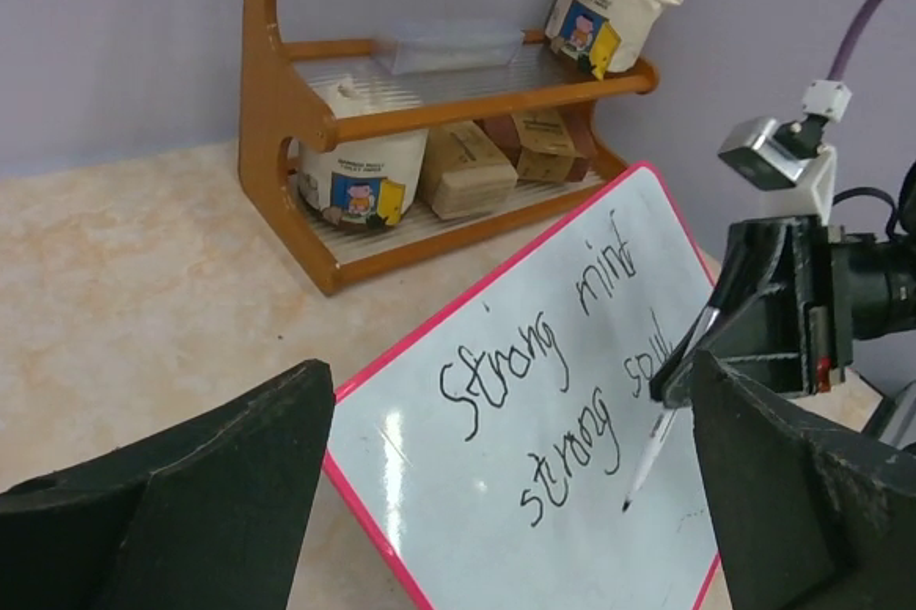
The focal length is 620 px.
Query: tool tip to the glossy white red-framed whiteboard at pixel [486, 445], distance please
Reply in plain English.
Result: roughly 225mm
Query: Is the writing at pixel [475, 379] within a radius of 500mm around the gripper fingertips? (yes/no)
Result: Yes.
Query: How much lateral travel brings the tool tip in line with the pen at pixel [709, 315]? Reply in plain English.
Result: 119mm to the right or so.
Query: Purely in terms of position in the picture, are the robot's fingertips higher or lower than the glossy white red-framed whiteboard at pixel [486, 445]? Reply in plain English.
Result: The robot's fingertips are higher in the picture.
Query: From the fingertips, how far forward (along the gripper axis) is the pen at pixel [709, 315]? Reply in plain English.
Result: About 141mm.
